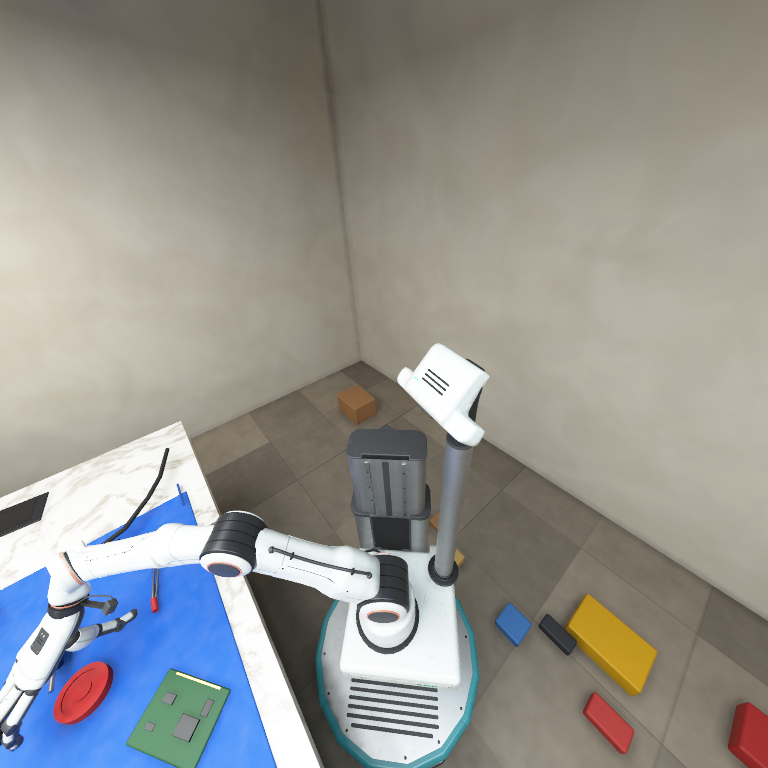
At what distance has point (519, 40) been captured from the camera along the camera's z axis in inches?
48.36

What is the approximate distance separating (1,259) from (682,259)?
3.09 metres

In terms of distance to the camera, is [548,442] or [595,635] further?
[548,442]

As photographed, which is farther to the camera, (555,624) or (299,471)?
(299,471)

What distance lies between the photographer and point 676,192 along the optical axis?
42.07 inches

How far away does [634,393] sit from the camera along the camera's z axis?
4.701 feet

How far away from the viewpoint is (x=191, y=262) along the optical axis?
204.8 centimetres

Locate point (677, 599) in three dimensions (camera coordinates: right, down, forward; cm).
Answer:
(143.5, 105.4, 147.8)

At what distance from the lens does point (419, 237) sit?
80.85 inches

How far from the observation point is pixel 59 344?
180.9 cm

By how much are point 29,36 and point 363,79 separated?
1.58m

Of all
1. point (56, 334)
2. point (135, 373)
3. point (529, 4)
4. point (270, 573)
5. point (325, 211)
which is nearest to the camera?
point (270, 573)

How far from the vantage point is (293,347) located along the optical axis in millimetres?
2821

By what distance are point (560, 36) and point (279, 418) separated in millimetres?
2770

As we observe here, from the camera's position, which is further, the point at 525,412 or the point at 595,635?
the point at 525,412

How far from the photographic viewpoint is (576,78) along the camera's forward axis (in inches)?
45.10

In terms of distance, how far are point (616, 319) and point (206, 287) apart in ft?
8.17

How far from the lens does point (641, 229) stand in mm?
1179

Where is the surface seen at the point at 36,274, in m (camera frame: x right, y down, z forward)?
(-1.879, -0.592, 1.634)

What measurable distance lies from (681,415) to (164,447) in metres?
2.34

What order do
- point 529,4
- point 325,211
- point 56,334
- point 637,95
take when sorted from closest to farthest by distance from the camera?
point 637,95
point 529,4
point 56,334
point 325,211

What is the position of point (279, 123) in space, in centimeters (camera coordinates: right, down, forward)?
(-70.1, -174.8, 202.9)

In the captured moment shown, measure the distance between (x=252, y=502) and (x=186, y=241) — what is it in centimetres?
178.3
